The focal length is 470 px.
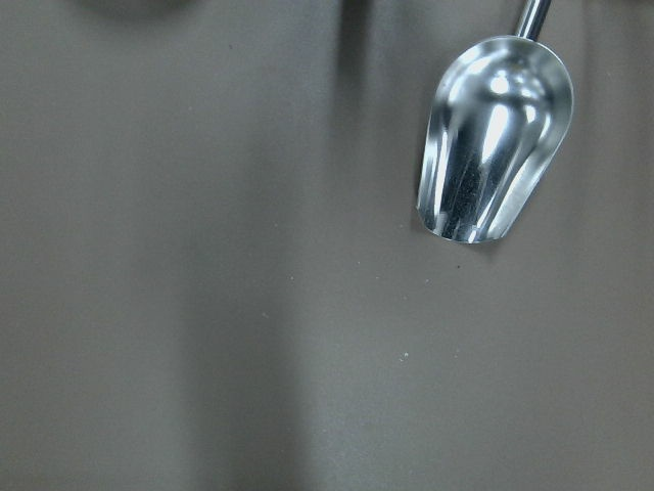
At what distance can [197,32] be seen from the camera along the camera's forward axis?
0.38 m

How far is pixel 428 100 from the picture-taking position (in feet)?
1.23

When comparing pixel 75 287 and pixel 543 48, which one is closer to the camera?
pixel 543 48

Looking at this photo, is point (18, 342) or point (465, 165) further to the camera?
point (18, 342)

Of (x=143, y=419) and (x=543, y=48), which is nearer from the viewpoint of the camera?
(x=543, y=48)

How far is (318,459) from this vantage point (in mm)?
371

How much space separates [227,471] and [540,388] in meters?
0.25

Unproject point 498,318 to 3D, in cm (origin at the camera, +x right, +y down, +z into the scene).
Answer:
(13.3, 5.9, 37.1)

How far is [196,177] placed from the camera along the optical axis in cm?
37.5

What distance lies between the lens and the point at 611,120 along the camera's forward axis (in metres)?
0.37

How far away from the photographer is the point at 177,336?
37.4cm

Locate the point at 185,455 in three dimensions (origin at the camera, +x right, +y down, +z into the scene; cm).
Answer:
(-11.3, 16.7, 37.3)

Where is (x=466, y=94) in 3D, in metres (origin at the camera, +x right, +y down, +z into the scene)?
(0.099, -0.107, 0.339)

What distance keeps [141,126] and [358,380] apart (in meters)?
0.27

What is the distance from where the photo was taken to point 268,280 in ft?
1.23

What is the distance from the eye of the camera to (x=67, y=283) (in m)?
0.38

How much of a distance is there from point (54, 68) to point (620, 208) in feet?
1.52

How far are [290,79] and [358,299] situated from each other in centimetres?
18.2

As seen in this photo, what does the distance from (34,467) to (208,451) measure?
141 mm

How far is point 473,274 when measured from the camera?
372mm

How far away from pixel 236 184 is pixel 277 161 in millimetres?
37
